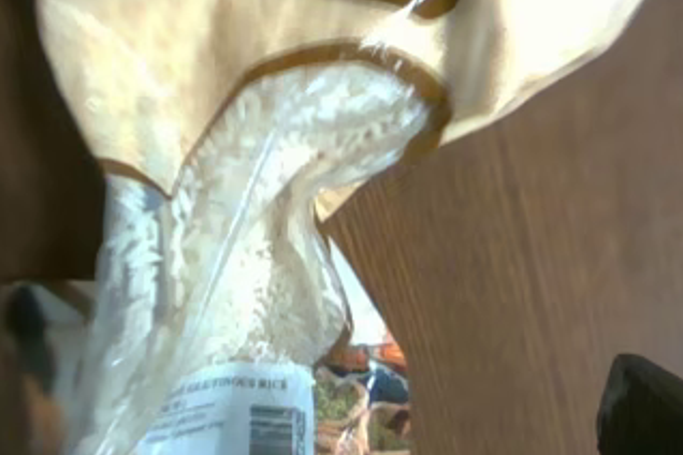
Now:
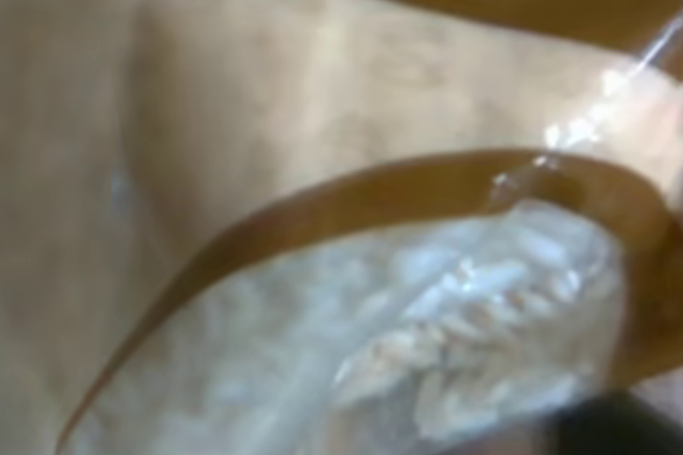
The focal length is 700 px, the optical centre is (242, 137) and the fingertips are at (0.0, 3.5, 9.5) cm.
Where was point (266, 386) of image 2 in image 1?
[262, 142]
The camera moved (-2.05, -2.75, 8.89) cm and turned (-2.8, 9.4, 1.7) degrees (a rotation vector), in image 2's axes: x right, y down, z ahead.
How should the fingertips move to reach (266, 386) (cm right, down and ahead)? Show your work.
In image 1: (262, 142)
Lens distortion: small
Without the rotation = (262, 142) rotated by (2.8, -9.4, -1.7) degrees = (146, 109)
Parallax in y = 109 − 386 = -277 px
Pixels from centre = 109 − 137 = -28 px
Depth = (focal length × move down − pixels from centre × move ahead) / parallax = (700 × (-2.75) − (-28) × 8.89) / (-277) = (-1925 − (-248.92)) / (-277) = -1676.08 / (-277) = 6.1 cm
Right of the camera = (x − centre x) × depth / focal length = (266 − 242) × 6.1 / 700 = 0.2 cm
Down from the camera = (y − centre y) × depth / focal length = (386 − 137) × 6.1 / 700 = 2.2 cm
From the fingertips = (right, down, depth) − fingertips = (0.2, 2.2, 6.1) − (0.0, 3.5, 9.5) = (0.2, -1.3, -3.4) cm
Between the fingers? no
